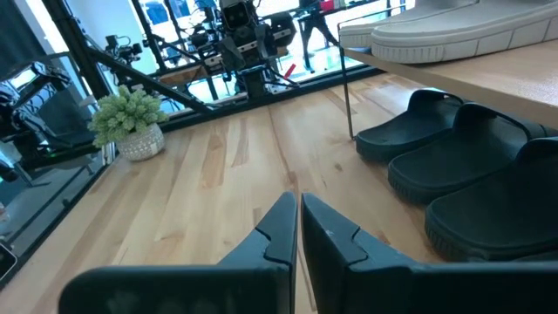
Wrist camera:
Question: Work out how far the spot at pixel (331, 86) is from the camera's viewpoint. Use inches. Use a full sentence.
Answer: Looking through the camera, the spot at pixel (331, 86) is about 29.1 inches away.

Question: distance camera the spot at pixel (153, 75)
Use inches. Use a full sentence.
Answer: The spot at pixel (153, 75) sits 70.2 inches from the camera.

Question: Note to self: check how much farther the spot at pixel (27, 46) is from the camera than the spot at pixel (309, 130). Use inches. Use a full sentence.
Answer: The depth of the spot at pixel (27, 46) minus the depth of the spot at pixel (309, 130) comes out to 73.7 inches.

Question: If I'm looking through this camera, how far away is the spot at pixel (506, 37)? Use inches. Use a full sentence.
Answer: Seen from the camera, the spot at pixel (506, 37) lies at a depth of 8.5 inches.

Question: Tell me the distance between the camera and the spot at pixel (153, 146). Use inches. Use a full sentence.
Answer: Looking through the camera, the spot at pixel (153, 146) is about 23.5 inches away.

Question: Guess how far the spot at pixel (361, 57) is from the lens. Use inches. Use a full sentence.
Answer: The distance from the camera to the spot at pixel (361, 57) comes out to 12.5 inches.

